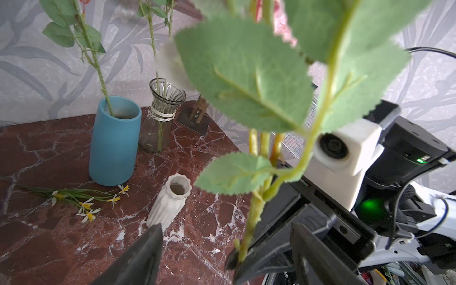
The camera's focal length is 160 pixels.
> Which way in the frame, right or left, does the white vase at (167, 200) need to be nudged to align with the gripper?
Right.
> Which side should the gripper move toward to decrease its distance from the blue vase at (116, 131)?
Left.
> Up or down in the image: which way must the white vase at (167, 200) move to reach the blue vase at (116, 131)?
Up.
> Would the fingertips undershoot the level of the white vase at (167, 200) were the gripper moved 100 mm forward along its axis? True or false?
True.
